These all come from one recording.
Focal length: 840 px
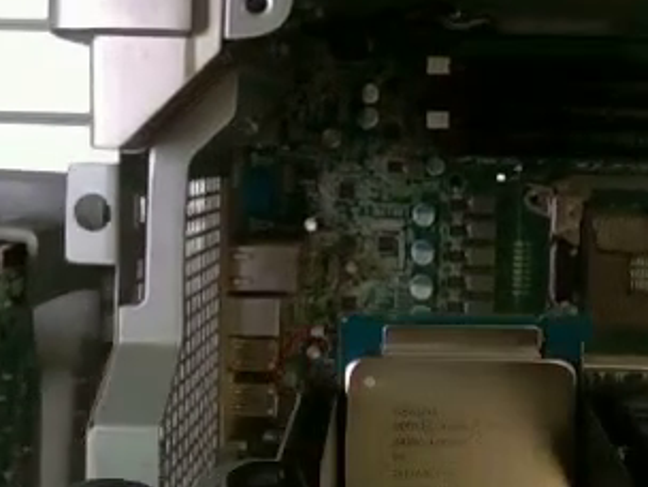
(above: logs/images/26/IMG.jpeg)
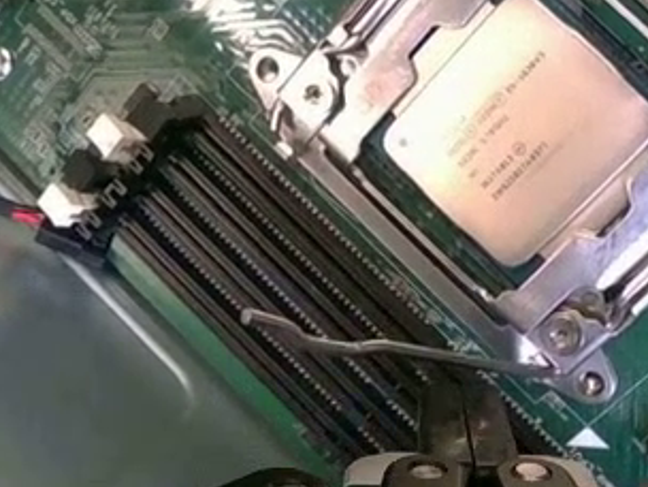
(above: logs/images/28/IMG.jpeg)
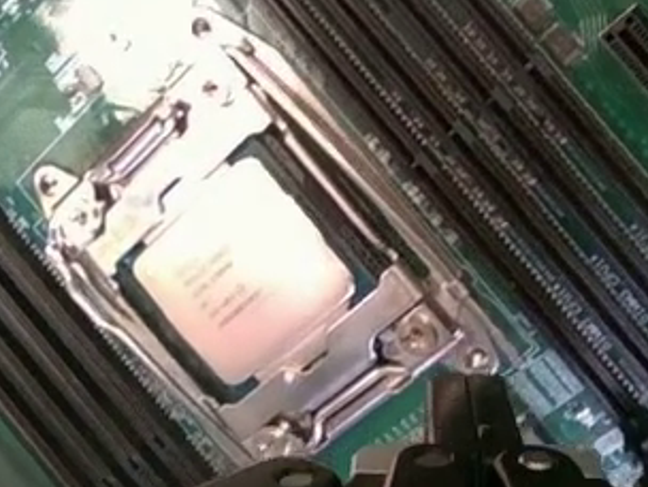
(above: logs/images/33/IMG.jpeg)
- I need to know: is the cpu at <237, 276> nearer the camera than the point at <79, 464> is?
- Yes
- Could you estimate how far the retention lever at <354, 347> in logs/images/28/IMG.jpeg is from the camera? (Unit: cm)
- 18.6 centimeters
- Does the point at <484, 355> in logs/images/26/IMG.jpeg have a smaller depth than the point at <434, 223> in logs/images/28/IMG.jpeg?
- Yes
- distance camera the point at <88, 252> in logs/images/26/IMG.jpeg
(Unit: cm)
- 20.9 centimeters
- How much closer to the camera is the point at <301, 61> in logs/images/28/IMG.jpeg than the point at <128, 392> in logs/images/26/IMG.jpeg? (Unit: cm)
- 2.7 centimeters
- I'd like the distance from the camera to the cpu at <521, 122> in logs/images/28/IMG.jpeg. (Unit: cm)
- 15.7 centimeters
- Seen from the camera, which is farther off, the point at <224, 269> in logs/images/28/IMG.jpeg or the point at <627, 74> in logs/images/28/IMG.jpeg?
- The point at <224, 269> in logs/images/28/IMG.jpeg
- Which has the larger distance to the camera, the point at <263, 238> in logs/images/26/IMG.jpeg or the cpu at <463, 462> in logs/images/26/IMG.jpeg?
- The point at <263, 238> in logs/images/26/IMG.jpeg
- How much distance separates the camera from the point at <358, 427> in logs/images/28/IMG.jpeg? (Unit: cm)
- 19.2 centimeters
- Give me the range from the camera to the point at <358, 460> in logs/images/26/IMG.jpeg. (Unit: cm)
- 14.7 centimeters
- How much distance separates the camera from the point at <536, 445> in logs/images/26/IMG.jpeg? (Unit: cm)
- 14.4 centimeters
